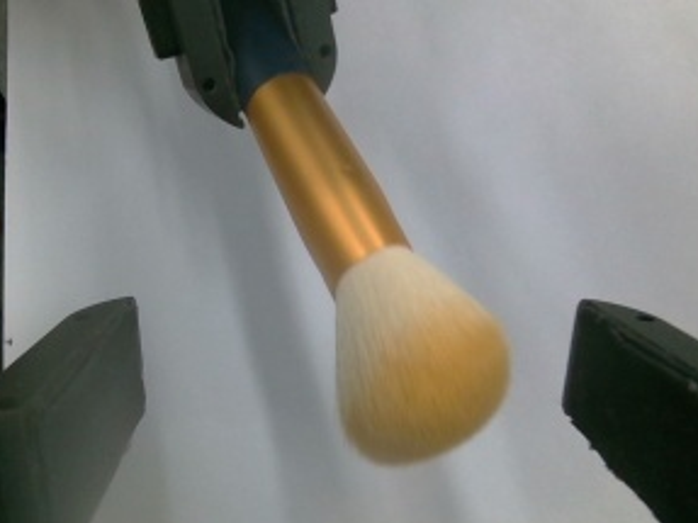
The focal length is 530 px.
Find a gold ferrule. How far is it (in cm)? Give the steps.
Location: (339, 210)
Opposite edges: (282, 196), (359, 154)
Size in the image = sqrt((359 - 282)^2 + (196 - 154)^2) = 88 px
Real size: about 1.7 cm
Distance = focal length * real size / size in the image = 530 * 1.7 / 88 = 10.2 cm
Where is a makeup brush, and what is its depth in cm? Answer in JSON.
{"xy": [421, 358], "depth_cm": 8.2}
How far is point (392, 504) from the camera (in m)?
0.163
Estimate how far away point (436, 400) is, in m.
0.082
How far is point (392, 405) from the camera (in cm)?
8.3
